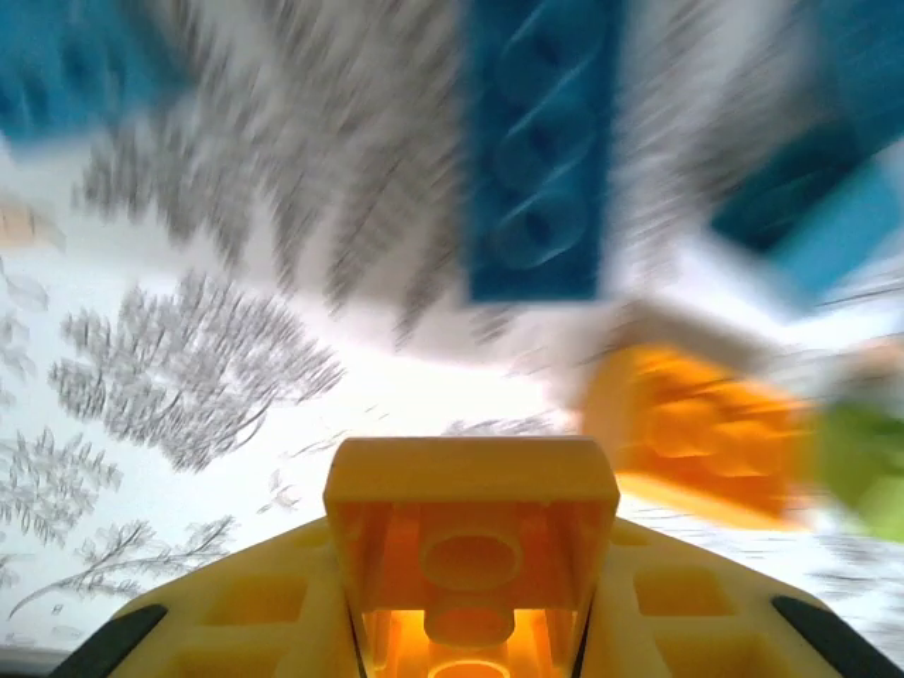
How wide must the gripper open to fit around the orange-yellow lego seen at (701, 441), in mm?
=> 35 millimeters.
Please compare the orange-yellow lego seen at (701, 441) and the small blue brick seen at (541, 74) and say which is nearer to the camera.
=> The small blue brick.
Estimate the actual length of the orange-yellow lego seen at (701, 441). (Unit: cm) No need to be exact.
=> 5 centimeters.
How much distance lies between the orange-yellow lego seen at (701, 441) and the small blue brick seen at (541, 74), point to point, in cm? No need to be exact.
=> 9 centimeters.
